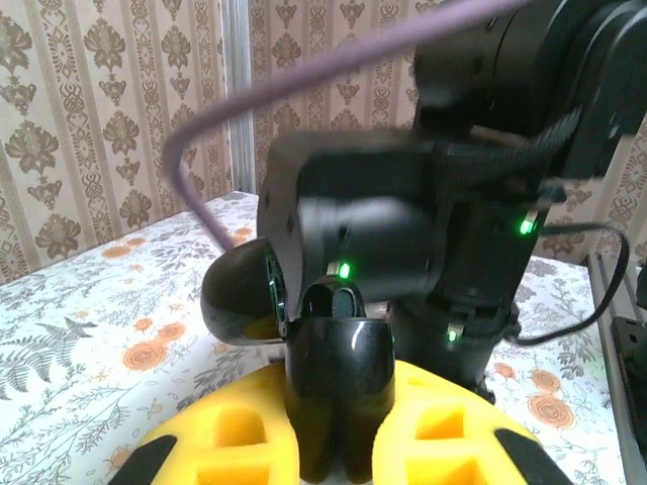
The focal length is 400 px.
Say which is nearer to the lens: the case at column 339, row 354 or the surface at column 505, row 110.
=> case at column 339, row 354
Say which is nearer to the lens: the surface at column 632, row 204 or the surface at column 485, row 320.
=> surface at column 485, row 320
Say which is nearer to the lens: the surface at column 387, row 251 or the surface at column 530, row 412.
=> surface at column 387, row 251
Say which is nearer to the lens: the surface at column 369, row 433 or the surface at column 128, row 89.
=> surface at column 369, row 433
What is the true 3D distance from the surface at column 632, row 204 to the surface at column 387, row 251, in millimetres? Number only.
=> 659
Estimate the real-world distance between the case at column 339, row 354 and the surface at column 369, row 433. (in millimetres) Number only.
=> 15
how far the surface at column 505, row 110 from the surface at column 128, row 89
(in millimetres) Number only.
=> 683
